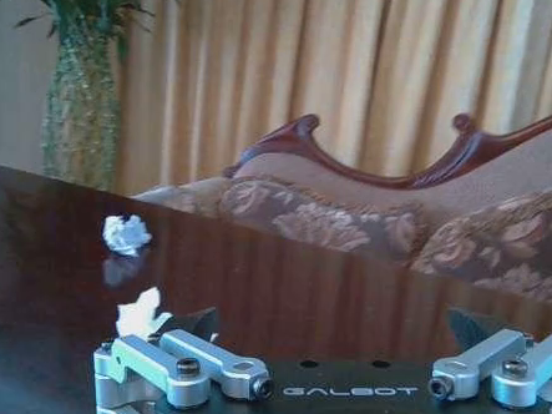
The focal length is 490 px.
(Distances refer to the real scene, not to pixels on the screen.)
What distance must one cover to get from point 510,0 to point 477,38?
0.614ft

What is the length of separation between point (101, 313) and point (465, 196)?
1429 mm

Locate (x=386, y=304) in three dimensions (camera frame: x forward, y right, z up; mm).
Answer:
(467, 108, -95)

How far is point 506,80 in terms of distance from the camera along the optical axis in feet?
6.452

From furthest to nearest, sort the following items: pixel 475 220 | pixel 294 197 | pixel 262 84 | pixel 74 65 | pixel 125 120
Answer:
pixel 125 120 > pixel 262 84 > pixel 74 65 > pixel 294 197 > pixel 475 220

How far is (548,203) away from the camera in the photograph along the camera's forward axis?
1.316 metres

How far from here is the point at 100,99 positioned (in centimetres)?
215.9

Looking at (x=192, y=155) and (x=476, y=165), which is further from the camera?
(x=192, y=155)

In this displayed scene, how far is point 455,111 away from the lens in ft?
6.852

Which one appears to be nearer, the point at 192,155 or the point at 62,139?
the point at 62,139

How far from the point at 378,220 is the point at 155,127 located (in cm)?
168.2

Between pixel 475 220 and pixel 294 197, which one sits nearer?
pixel 475 220

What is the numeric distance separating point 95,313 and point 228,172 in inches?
63.91

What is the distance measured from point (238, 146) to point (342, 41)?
0.770m

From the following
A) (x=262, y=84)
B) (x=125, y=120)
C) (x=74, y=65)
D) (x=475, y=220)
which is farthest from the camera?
(x=125, y=120)

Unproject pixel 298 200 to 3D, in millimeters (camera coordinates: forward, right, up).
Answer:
(1665, 78, 24)

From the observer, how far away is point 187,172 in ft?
9.139

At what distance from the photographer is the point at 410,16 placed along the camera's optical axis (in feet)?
7.068

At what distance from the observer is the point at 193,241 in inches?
23.38

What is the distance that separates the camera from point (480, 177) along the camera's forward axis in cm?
159.7

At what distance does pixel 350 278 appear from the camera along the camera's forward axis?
52.1 centimetres

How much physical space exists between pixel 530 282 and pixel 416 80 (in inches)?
45.97

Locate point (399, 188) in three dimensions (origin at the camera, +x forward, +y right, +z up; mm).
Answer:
(1726, 443, 65)
